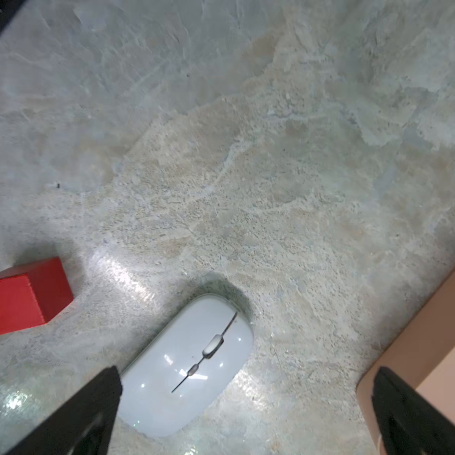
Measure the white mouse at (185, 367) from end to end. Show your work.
True span: about 10.5 cm
Endpoints: (131, 426), (238, 311)
Span in the image = sqrt((238 - 131)^2 + (426 - 311)^2) = 157 px
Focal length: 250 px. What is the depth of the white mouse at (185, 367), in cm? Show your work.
Depth = focal length * true span / span in the image = 250 * 10.5 / 157 = 16.7 cm
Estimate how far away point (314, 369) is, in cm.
20.0
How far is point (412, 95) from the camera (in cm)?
16.6
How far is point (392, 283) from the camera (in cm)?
19.1
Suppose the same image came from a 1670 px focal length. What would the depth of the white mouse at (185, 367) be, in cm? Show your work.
Depth = focal length * true span / span in the image = 1670 * 10.5 / 157 = 111.7 cm
